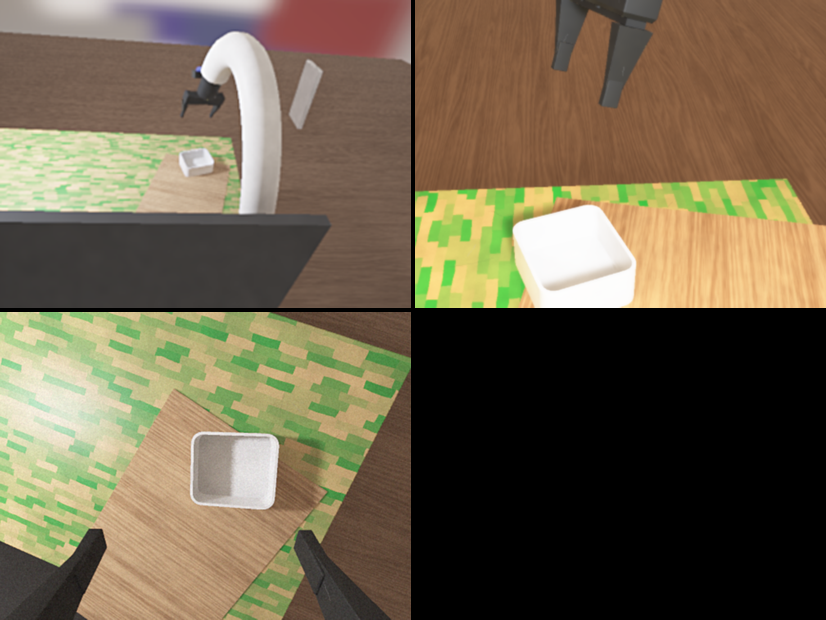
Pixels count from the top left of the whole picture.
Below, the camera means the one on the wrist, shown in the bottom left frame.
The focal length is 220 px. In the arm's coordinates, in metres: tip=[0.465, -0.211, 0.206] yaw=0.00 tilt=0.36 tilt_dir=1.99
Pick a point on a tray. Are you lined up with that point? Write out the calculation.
Tray: at (234, 469)
Going straight down, the gripper lands at: (224, 468)
Offset right in the image ≈ 0.015 m
Offset up in the image ≈ -0.002 m
Image right, in the arm's axes = (cos(yaw), sin(yaw)) = (cos(0.00), sin(0.00)) = (1.000, 0.000)
Image up, in the arm's axes = (-sin(yaw), cos(yaw)) = (0.000, 1.000)
Move = offset right * image right + offset up * image up = 0.015 * (1.000, 0.000) + (-0.002) * (0.000, 1.000) = (0.015, -0.002) m
Target = tip + move = (0.465, -0.211) + (0.015, -0.002) = (0.480, -0.213) m
Length of the move = sqrt(0.015^2 + (-0.002)^2) = 0.015 m
Lined up (within 0.02 m)? 0.015 < 0.02, so yes
